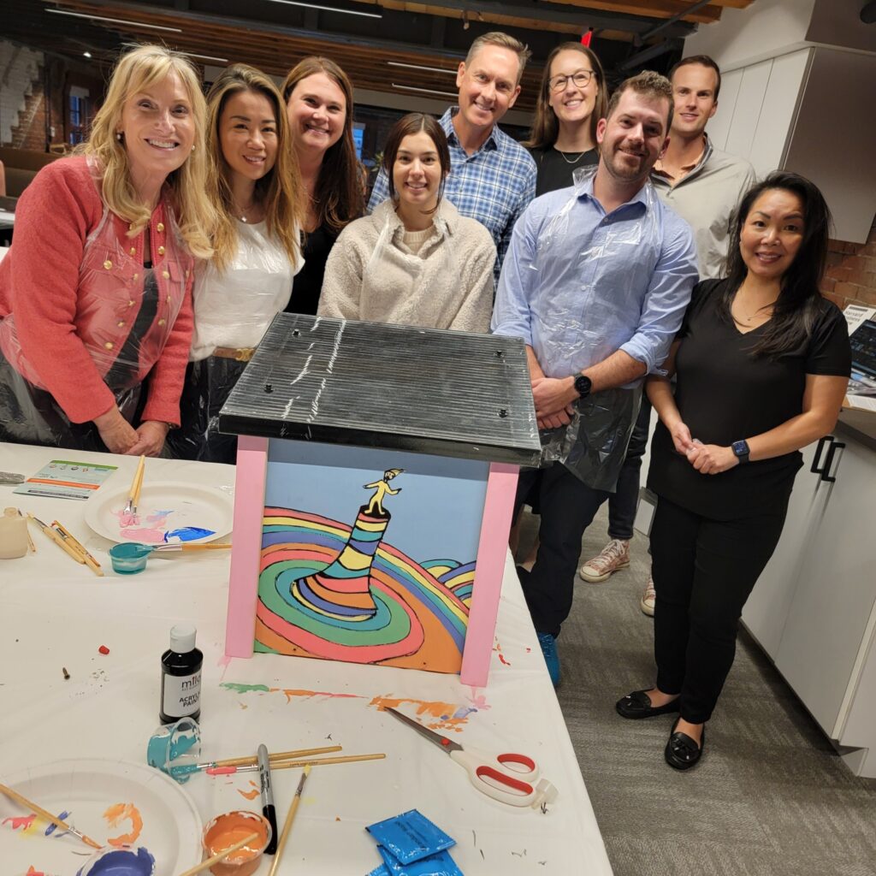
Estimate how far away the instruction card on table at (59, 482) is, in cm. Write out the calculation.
Opposite edges: (14, 490), (116, 466)
Physical span across the view ≈ 20.1 cm
Apparent span = sqrt((116 - 14)^2 + (490 - 466)^2) = 105 px
Focal length ≈ 750 px
Depth = focal length * physical span / apparent span = 750 * 20.1 / 105 = 143.6 cm
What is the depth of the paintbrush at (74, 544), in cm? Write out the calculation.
Opposite edges: (52, 522), (102, 575)
Physical span across the view ≈ 11.7 cm
Apparent span = sqrt((102 - 52)^2 + (575 - 522)^2) = 73 px
Depth = focal length * physical span / apparent span = 750 * 11.7 / 73 = 120.2 cm
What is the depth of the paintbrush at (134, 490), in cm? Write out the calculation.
Opposite edges: (144, 456), (128, 516)
Physical span across the view ≈ 11.3 cm
Apparent span = sqrt((144 - 128)^2 + (516 - 456)^2) = 62 px
Depth = focal length * physical span / apparent span = 750 * 11.3 / 62 = 136.7 cm
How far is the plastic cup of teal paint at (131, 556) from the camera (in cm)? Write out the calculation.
Opposite edges: (108, 552), (152, 552)
Physical span across the view ≈ 6.9 cm
Apparent span = 152 - 108 = 44 px
Depth = focal length * physical span / apparent span = 750 * 6.9 / 44 = 117.6 cm
